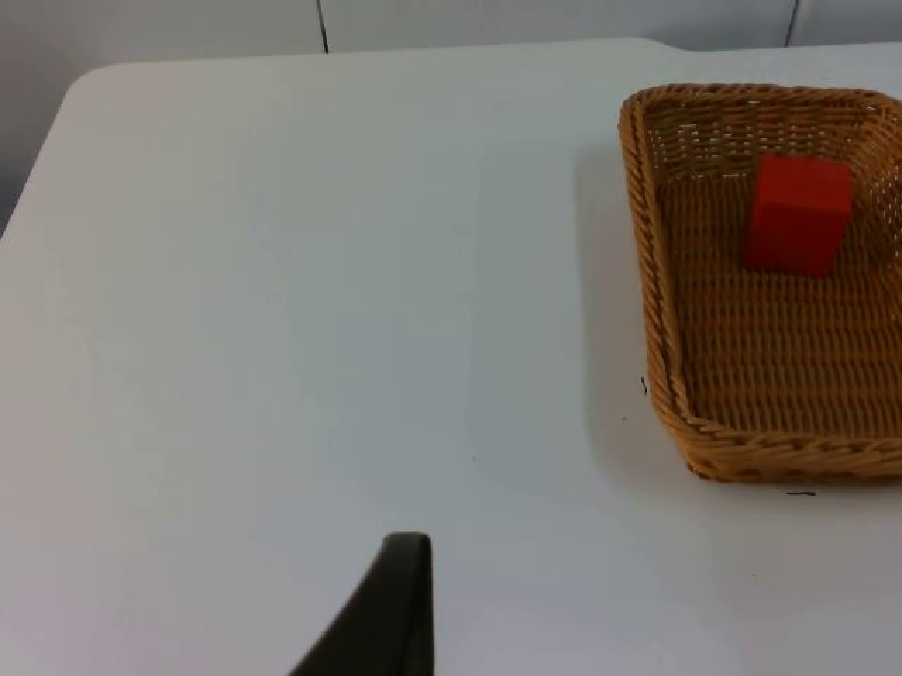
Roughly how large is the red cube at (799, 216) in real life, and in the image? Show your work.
Real size ~ 6.8 cm
Edges: (791, 273), (808, 158)
Size in the image = sqrt((808 - 791)**2 + (273 - 158)**2) = 116 px
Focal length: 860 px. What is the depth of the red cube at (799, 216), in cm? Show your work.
Distance = focal length * real size / size in the image = 860 * 6.8 / 116 = 50.4 cm
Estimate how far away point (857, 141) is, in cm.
58.0
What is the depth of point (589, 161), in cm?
63.6
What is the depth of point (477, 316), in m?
0.54
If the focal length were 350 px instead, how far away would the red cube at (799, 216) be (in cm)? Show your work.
Distance = focal length * real size / size in the image = 350 * 6.8 / 116 = 20.5 cm
